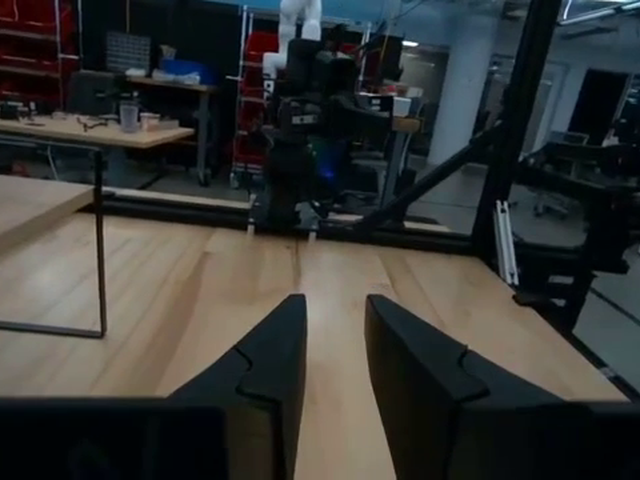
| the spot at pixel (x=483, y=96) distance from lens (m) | 4.6 |
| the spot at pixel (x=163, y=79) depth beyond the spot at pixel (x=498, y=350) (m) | 3.0 |
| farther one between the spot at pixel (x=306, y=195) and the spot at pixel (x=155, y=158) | spot at pixel (x=155, y=158) |
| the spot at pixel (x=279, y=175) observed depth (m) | 0.7 |
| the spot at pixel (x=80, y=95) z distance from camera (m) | 2.8 |
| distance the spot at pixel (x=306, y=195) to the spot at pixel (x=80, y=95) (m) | 2.8 |
